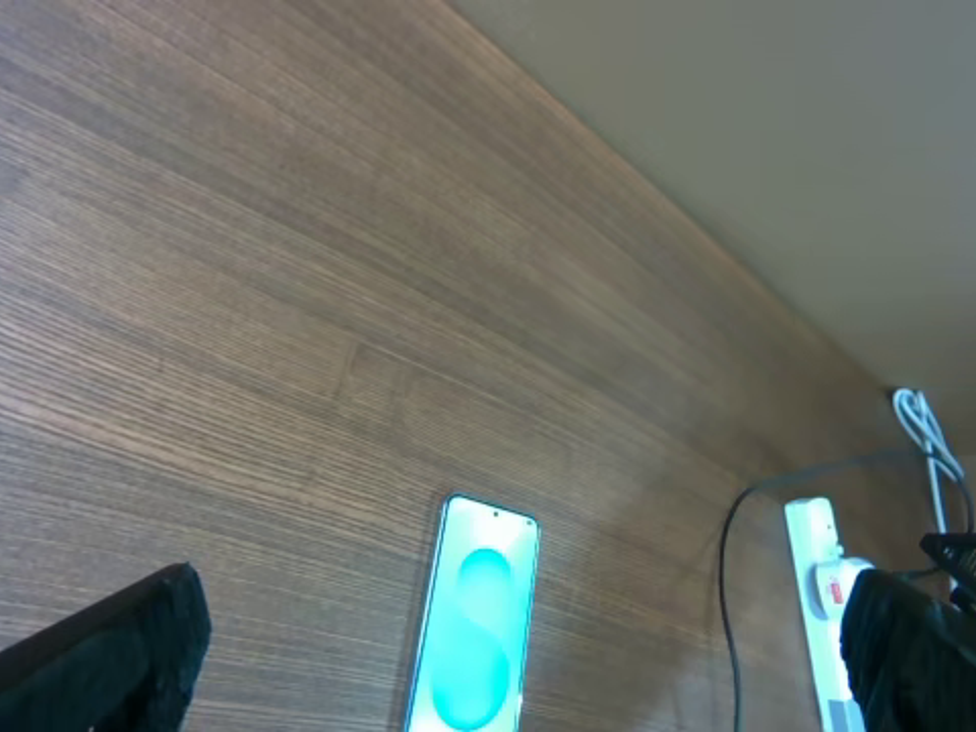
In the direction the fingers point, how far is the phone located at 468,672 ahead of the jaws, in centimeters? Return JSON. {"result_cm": 17.5}
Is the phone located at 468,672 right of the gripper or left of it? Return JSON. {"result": "left"}
